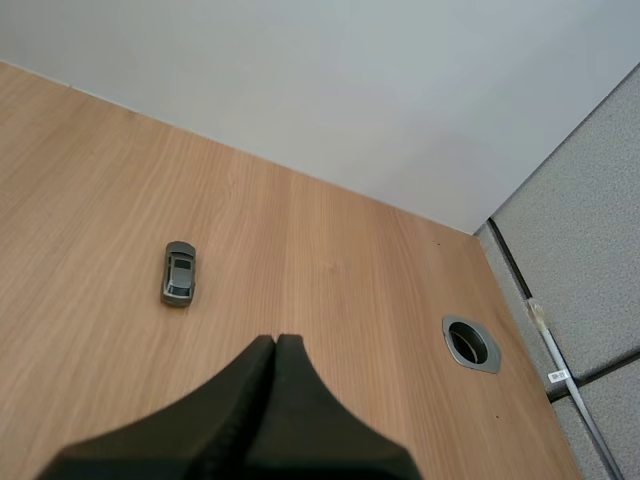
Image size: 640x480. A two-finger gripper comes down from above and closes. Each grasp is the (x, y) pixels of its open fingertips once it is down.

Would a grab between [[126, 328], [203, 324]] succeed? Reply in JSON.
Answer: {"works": false, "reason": "misses"}

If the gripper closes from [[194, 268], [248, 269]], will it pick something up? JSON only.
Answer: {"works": false, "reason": "finger_hits_object"}

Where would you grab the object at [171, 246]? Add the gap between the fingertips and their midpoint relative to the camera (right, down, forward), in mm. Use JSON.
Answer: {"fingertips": [[149, 271], [204, 277]], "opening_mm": 47, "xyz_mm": [-129, 28, 346]}

